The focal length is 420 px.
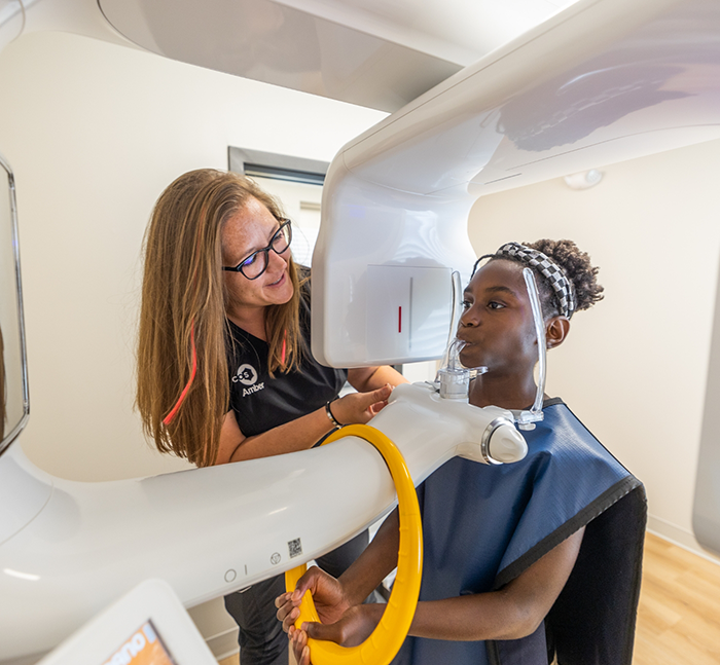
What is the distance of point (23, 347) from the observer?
1.23 feet

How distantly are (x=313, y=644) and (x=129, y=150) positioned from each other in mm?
1636

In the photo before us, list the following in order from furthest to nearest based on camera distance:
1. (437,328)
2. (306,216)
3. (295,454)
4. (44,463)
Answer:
(306,216) > (44,463) > (437,328) > (295,454)

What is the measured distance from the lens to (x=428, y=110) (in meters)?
0.44

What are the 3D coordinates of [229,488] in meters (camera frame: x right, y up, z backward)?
(-0.11, -0.14, -0.37)

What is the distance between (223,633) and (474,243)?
1685mm

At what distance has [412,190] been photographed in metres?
0.66

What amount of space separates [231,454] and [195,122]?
4.35 ft

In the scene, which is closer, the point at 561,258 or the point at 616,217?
the point at 561,258

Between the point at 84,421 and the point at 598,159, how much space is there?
68.0 inches

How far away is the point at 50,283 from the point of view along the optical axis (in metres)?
1.44

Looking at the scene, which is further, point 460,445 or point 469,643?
point 469,643

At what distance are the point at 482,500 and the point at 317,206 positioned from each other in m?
1.72

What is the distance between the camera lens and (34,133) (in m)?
1.36

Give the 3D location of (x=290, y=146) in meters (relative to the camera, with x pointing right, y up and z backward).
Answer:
(-0.30, 0.80, -1.80)

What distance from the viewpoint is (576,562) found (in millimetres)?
688

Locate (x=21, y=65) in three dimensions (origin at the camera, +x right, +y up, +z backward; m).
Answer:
(-1.08, 0.85, -1.33)

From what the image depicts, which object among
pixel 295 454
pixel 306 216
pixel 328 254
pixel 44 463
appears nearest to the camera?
pixel 295 454

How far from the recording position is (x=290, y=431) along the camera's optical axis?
0.84 metres

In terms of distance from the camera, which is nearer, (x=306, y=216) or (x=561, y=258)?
(x=561, y=258)

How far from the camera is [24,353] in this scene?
1.22 feet

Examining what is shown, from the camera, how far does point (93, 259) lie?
58.7 inches

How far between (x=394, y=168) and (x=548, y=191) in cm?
96
